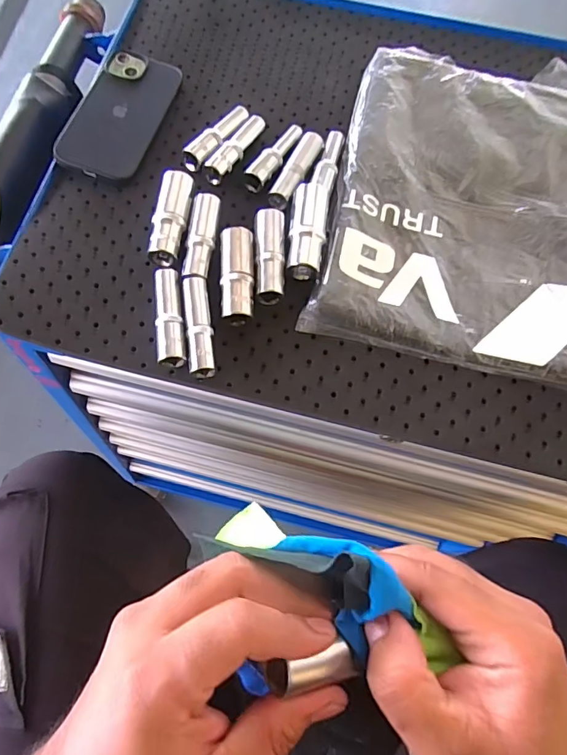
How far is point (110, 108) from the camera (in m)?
0.442
